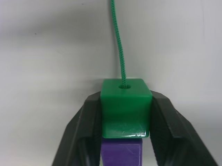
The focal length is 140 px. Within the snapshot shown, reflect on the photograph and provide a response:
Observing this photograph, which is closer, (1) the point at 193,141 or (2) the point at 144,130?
(1) the point at 193,141

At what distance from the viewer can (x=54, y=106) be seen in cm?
10.7

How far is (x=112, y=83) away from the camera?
88mm

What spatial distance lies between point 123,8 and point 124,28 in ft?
0.036

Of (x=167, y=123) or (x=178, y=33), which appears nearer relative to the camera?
(x=167, y=123)

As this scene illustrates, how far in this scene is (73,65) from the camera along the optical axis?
0.094 meters

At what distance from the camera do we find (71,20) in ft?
0.273

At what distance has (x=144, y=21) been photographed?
0.264 feet

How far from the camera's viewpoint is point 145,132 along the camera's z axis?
8.1cm

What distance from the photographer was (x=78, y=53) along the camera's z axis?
0.298 ft

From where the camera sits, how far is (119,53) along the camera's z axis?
87 mm

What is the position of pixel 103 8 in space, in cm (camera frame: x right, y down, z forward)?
(-0.4, -4.3, 7.9)

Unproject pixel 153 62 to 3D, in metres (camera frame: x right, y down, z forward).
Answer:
(0.028, -0.013, 0.090)

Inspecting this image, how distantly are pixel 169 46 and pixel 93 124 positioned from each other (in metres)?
0.065

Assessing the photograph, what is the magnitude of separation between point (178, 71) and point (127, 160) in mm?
69

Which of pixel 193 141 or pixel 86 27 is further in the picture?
pixel 86 27

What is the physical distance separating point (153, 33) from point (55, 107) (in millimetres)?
89
